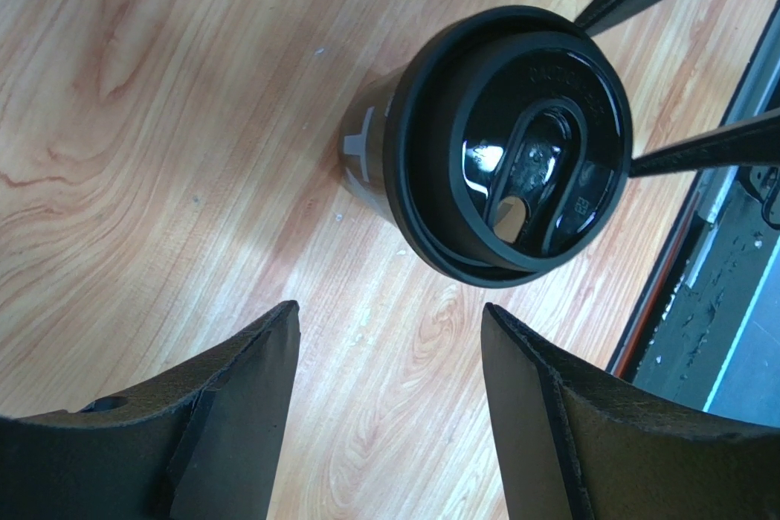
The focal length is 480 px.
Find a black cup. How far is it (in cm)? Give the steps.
Position in the image: (485, 135)
Edge pixels: (396, 225), (611, 67)
Apparent size = sqrt((611 - 396)^2 + (225 - 67)^2) = 267 px
Real size ≈ 8.1 cm
Depth = focal length * real size / apparent size = 480 * 8.1 / 267 = 14.6 cm
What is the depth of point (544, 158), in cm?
14.7
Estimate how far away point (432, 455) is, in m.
0.291
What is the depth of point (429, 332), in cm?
27.2
